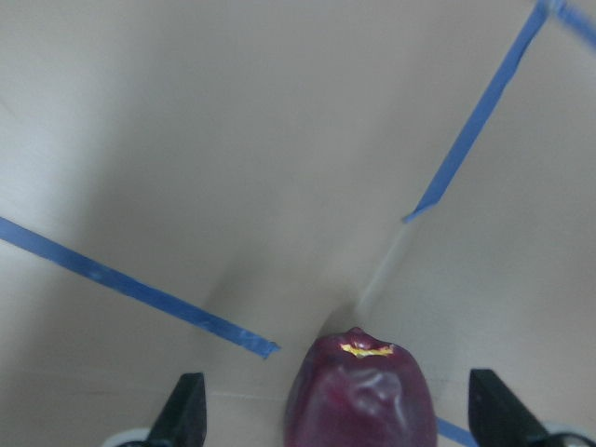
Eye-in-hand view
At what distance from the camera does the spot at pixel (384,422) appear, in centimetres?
Around 19.1 centimetres
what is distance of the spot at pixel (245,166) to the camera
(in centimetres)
Around 22.2 centimetres
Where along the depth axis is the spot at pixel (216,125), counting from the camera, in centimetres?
Around 21.7 centimetres
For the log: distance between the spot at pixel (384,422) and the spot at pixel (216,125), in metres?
Around 0.161 metres
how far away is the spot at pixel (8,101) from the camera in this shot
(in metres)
Around 0.201 metres
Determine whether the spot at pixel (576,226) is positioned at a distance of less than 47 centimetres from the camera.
Yep
